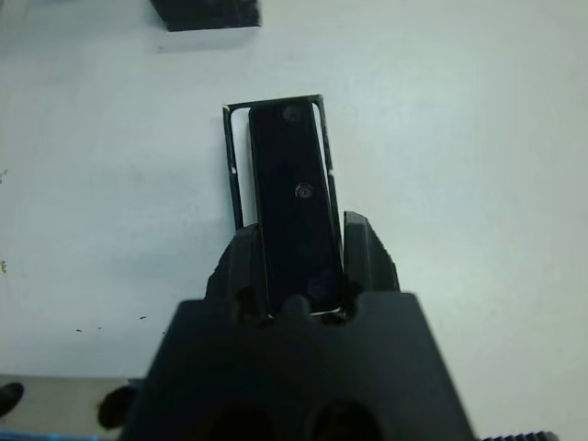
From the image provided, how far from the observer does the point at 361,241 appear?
9.3cm

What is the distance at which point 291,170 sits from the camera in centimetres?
11.8

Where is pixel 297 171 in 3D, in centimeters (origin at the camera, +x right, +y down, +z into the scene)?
(-0.3, -2.8, 11.8)

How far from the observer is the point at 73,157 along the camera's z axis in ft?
0.502

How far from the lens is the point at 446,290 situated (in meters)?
0.153

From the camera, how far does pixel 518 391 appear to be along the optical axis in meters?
0.151

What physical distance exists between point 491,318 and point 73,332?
9.17 inches

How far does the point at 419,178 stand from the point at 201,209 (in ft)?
0.407

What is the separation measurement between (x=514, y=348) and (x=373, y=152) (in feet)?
0.446

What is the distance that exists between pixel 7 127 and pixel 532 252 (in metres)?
0.313

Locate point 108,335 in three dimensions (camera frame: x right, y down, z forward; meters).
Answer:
(-0.107, 0.055, 0.149)

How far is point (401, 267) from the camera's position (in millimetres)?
153

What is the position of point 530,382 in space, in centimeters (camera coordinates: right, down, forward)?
(12.9, 8.3, 15.1)

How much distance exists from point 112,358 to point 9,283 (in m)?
0.075

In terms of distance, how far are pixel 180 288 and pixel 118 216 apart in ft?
0.176

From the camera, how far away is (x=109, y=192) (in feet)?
0.500

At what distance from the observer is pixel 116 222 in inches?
5.97

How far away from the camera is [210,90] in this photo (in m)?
0.155
